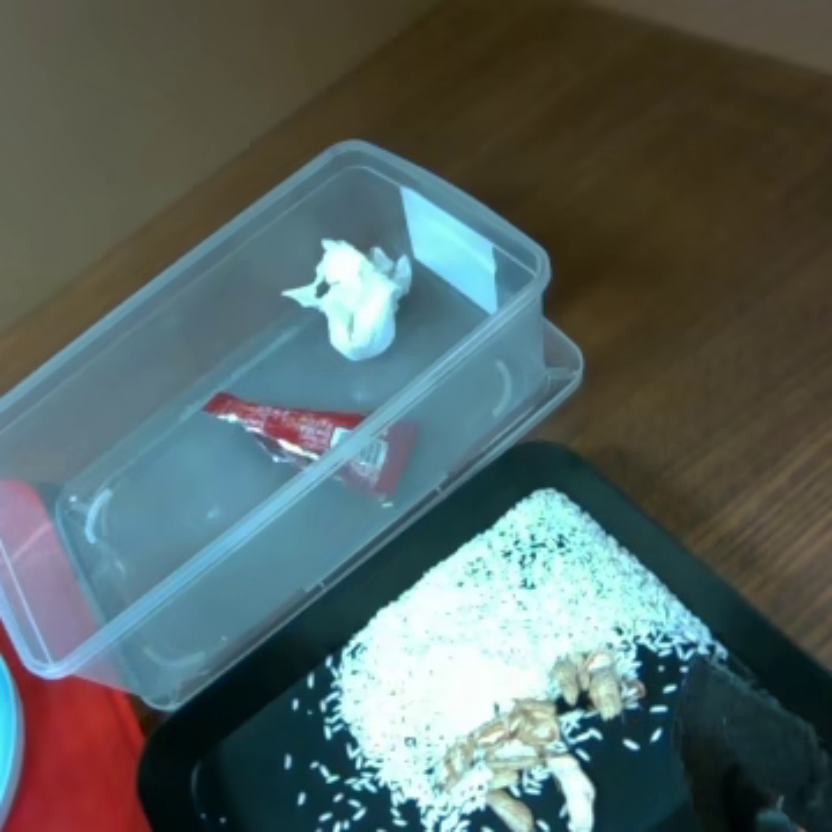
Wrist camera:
<question>Which way is the red wrapper from the gripper, left or right?</question>
<answer>Left</answer>
<question>Relative to the hand, does the black tray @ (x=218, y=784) fall on the left or right?</question>
<answer>Left</answer>
<question>Estimate how much forward motion is left before the fingertips come level with the red wrapper.</question>
<answer>340 millimeters</answer>
<question>How far does the arm still need to advance before the fingertips are even with the black tray?</question>
<answer>195 millimeters</answer>
<question>In the wrist-mounted camera's frame, is an up or a down shift needed to point at the black tray?</question>
<answer>Down</answer>
